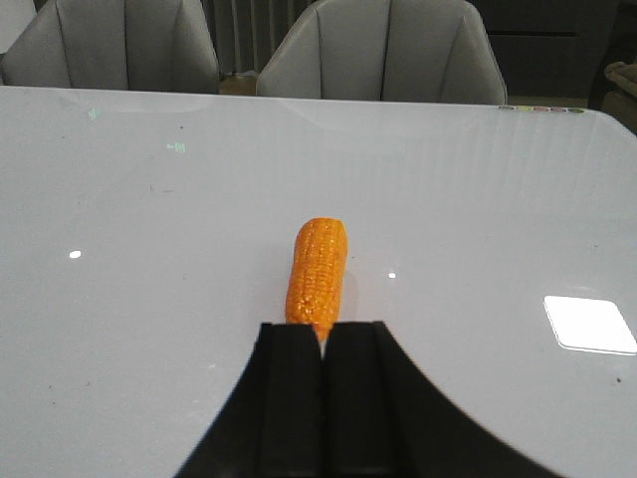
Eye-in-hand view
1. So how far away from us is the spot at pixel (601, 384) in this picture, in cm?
Close to 32.0 cm.
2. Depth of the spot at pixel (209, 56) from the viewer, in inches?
41.7 in or so.
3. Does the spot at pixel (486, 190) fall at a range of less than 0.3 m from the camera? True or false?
False
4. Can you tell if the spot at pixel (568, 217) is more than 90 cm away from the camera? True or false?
False
